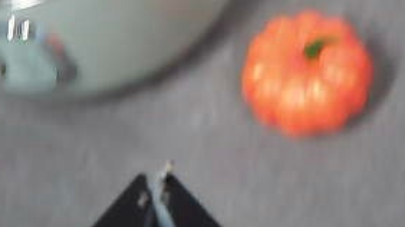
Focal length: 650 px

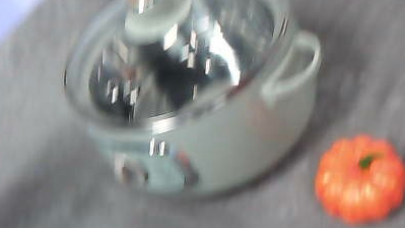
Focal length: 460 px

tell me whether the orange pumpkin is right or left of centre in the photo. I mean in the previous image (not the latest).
right
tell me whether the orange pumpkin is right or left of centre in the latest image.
right
